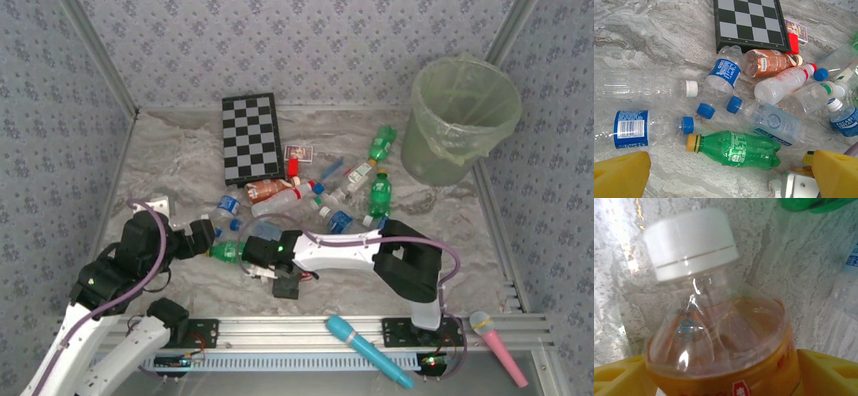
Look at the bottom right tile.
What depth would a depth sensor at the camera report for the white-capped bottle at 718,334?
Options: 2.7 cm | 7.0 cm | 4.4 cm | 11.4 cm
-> 7.0 cm
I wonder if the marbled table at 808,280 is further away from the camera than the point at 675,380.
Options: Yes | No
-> Yes
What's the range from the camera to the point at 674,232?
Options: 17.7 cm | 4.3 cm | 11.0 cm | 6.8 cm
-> 6.8 cm
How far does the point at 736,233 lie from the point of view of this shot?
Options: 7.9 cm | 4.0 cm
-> 7.9 cm
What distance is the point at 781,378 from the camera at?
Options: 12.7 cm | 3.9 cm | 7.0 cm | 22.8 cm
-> 7.0 cm
